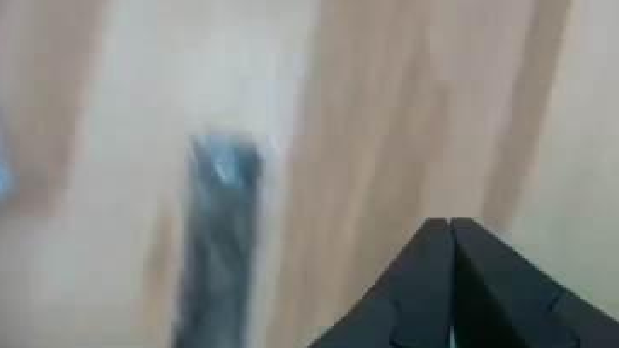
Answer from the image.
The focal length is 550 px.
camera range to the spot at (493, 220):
23 cm.
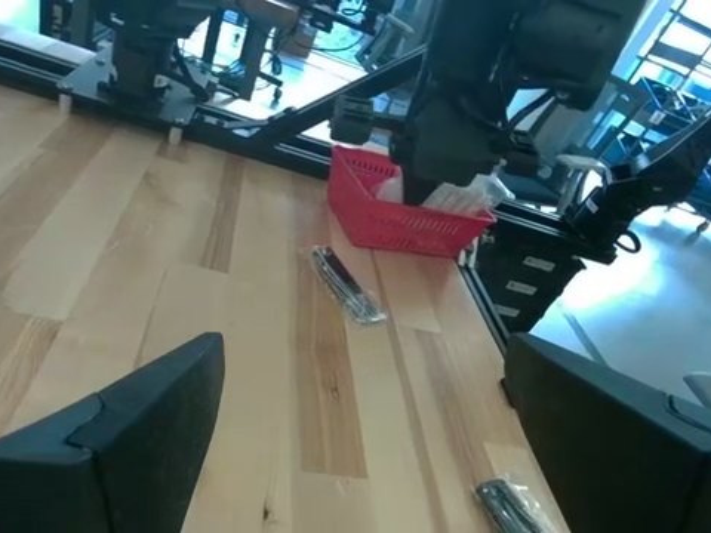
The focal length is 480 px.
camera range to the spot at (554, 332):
229 cm.
